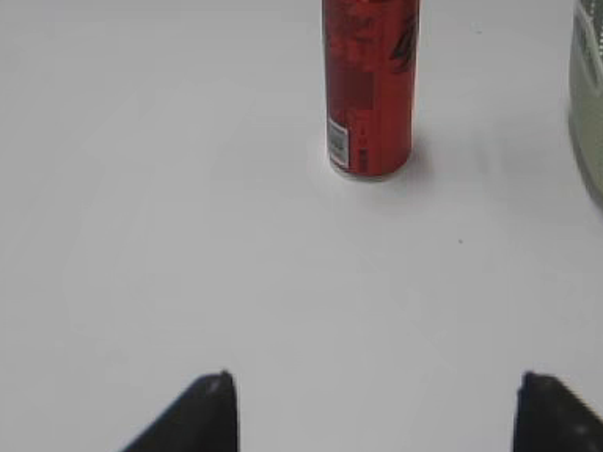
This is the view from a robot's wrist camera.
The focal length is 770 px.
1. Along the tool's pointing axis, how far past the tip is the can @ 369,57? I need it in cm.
33
